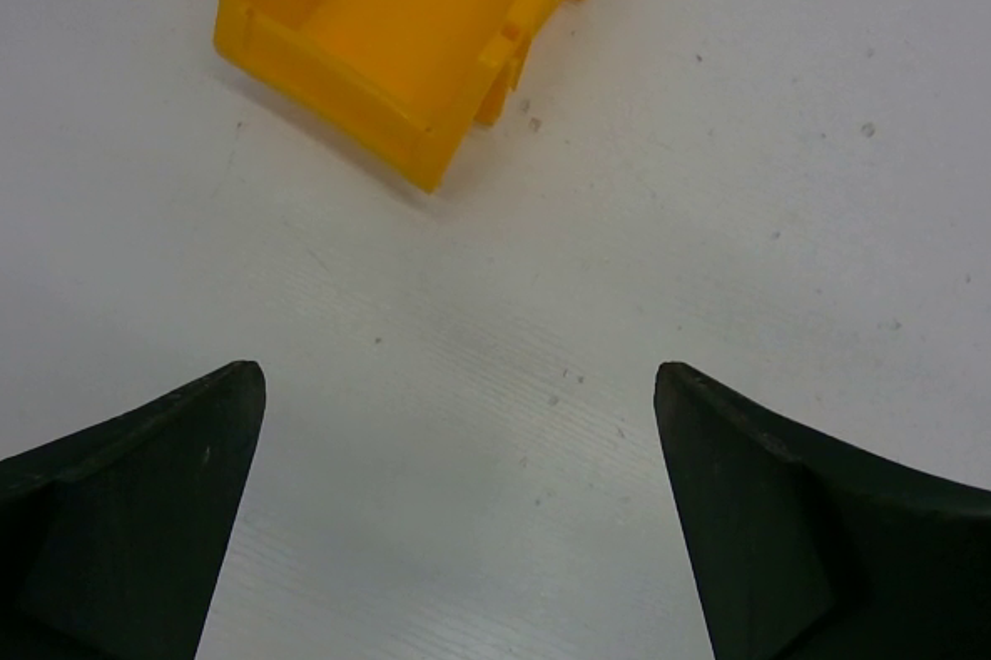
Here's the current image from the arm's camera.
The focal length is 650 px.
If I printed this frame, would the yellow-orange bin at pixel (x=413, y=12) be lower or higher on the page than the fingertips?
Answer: The yellow-orange bin at pixel (x=413, y=12) is higher in the frame.
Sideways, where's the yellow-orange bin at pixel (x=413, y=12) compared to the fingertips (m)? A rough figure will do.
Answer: The lateral move that lines the hand up with the yellow-orange bin at pixel (x=413, y=12) is 0.03 metres left.
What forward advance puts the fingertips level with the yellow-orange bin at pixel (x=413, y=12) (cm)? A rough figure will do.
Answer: The forward offset of the yellow-orange bin at pixel (x=413, y=12) from the gripper's fingertips along the gripper's axis is 25 centimetres.
